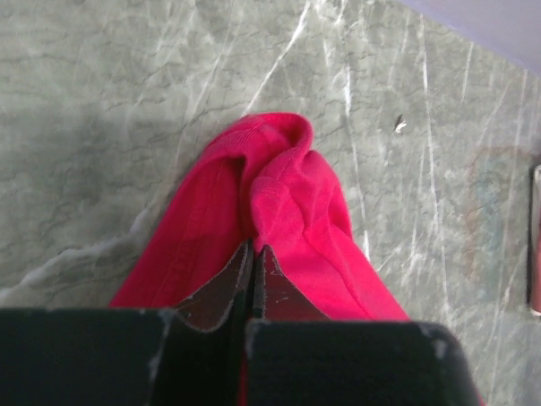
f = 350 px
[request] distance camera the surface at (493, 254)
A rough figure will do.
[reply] 15 in
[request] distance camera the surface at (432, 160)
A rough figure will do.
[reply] 12 in
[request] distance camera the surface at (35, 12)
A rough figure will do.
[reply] 5 in
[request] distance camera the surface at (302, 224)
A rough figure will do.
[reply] 7 in
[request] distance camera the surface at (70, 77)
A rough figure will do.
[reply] 5 in
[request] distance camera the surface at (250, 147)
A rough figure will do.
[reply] 6 in
